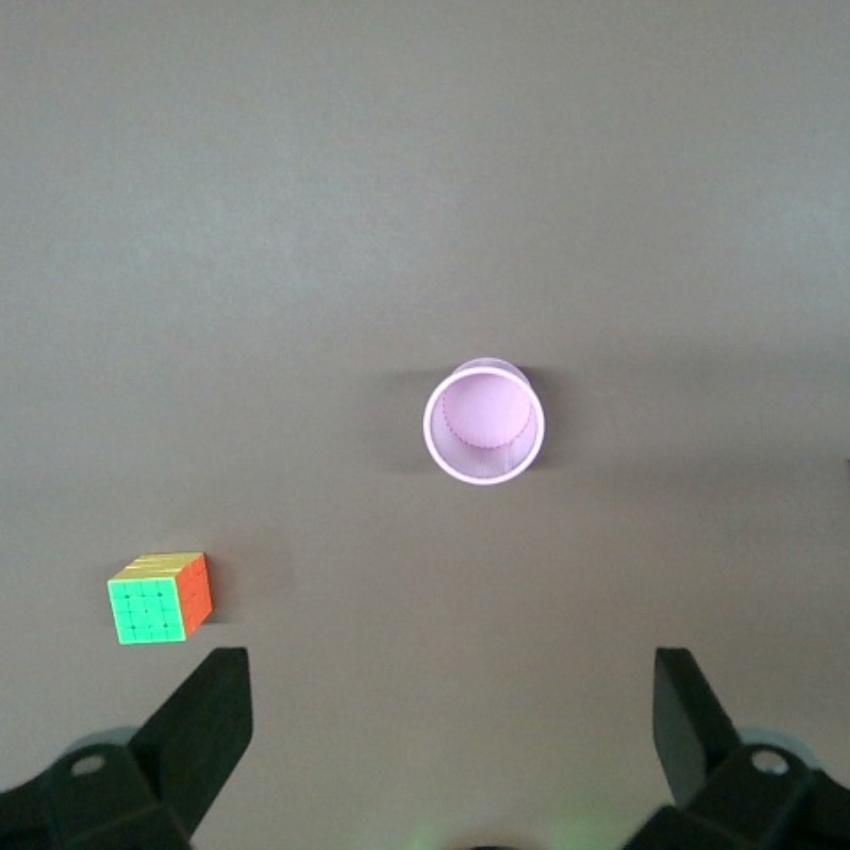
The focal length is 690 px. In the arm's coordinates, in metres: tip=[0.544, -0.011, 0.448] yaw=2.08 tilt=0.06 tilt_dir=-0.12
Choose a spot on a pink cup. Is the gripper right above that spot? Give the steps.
Pink cup: at (484, 420)
Spot straight below the gripper: (501, 435)
Offset right in the picture ≈ -0.016 m
Offset up in the picture ≈ 0.013 m
Picture right, in the arm's axes = (cos(yaw), sin(yaw)) = (cos(2.08), sin(2.08)) = (-0.487, 0.873)
Picture up, in the arm's axes = (-sin(yaw), cos(yaw)) = (-0.873, -0.487)
Move = offset right · picture right + offset up · picture up = -0.016 · (-0.487, 0.873) + 0.013 · (-0.873, -0.487) = (-0.004, -0.020) m
New position = tip + move = (0.544, -0.011) + (-0.004, -0.020) = (0.540, -0.031) m
Distance to move = √((-0.004)² + (-0.020)²) = 0.02040 m
Lined up (within 0.02 m)? 0.02040 ≥ 0.02, so no
